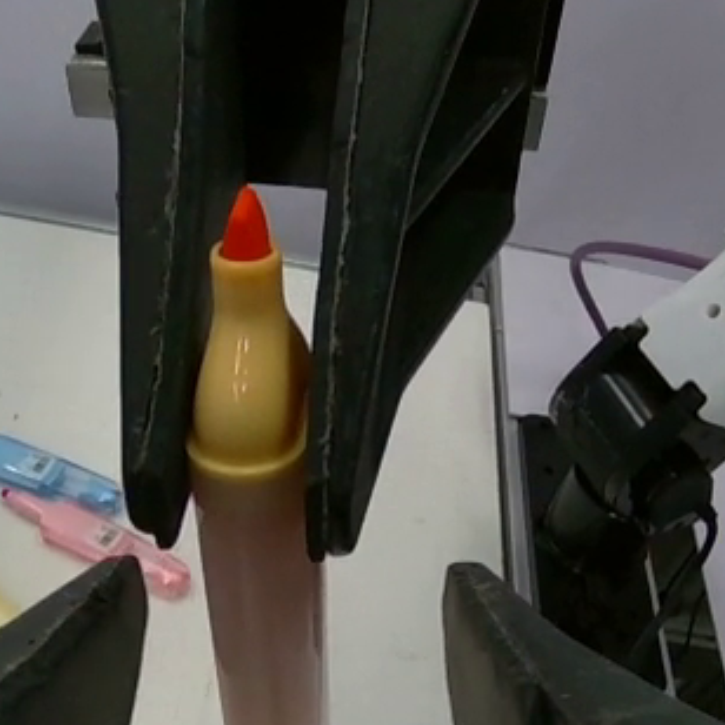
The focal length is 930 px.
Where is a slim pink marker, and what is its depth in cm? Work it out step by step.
Position in the image: (71, 528)
Edge pixels: (2, 496), (190, 583)
Apparent size = √((190 − 2)² + (583 − 496)²) = 207 px
Real size ≈ 11.7 cm
Depth = focal length × real size / apparent size = 930 × 11.7 / 207 = 52.6 cm
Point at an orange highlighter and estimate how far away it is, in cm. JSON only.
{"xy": [264, 587], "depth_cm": 11.4}
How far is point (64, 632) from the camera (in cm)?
11.0
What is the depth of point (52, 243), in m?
0.67
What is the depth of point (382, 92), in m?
0.10
